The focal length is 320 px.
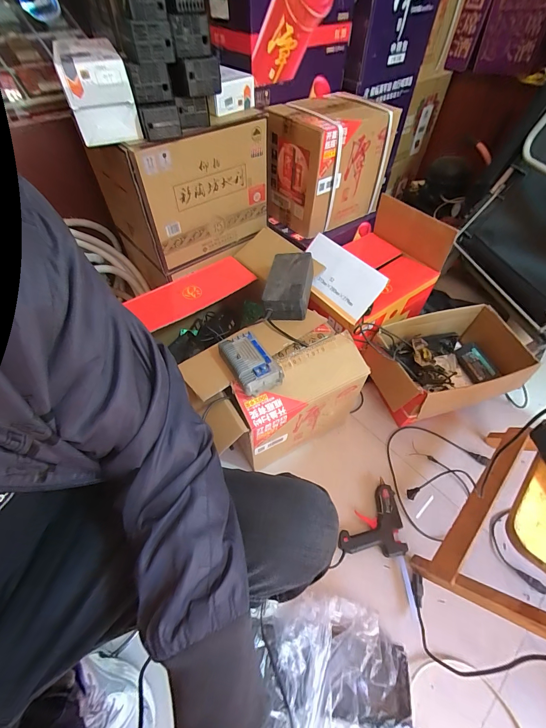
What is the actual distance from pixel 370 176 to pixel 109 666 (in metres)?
1.34

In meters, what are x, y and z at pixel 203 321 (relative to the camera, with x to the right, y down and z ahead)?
(-0.232, -0.140, 1.057)

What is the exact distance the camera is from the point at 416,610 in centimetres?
68.5

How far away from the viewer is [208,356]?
743 mm

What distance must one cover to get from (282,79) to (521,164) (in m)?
0.73

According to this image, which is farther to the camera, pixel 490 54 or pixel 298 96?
pixel 490 54

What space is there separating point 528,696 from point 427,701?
7.63 inches

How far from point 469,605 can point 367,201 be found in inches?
43.86

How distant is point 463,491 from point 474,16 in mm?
1626

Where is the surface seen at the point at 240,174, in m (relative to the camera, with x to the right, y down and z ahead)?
(-0.088, -0.506, 0.847)

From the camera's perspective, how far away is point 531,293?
96.3 centimetres

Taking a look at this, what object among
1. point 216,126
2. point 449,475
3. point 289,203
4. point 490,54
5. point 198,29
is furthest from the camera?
point 490,54

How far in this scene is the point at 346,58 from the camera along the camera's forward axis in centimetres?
85.6

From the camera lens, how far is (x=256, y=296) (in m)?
0.98

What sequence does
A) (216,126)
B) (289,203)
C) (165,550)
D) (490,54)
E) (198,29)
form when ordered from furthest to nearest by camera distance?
(490,54) > (289,203) > (216,126) > (198,29) > (165,550)

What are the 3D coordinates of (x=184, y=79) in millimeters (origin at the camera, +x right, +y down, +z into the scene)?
(-174, -560, 624)

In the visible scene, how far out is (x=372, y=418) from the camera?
987mm

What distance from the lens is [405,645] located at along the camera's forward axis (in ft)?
2.12

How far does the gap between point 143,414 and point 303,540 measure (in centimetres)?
20.6

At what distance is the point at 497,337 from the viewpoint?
99.1 centimetres

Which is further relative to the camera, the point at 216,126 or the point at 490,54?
the point at 490,54

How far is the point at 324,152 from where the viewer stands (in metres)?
0.79

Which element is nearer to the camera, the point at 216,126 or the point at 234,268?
the point at 216,126
